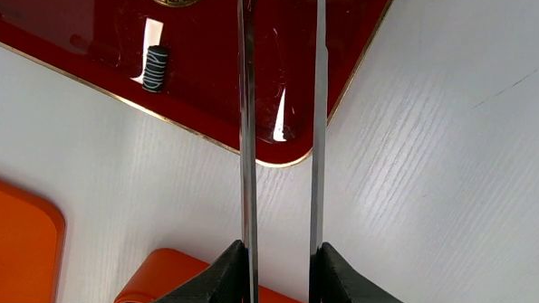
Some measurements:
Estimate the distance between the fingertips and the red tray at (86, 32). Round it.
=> ~18 centimetres
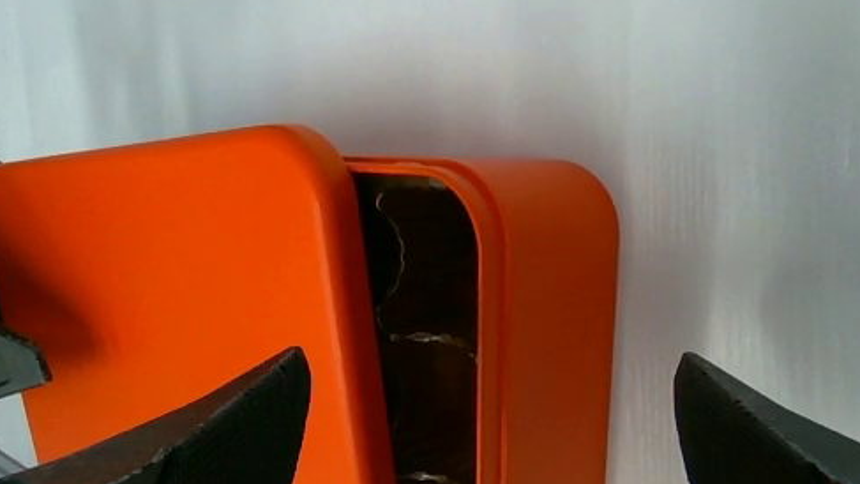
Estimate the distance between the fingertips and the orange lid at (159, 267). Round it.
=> ~11 centimetres
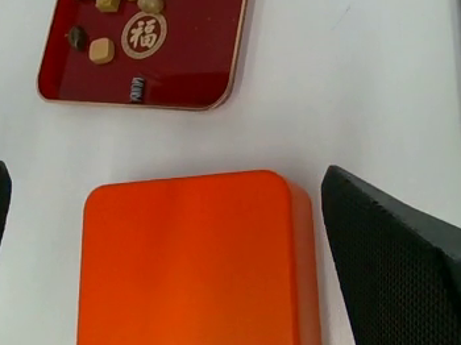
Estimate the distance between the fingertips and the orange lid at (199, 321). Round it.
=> ~26 centimetres
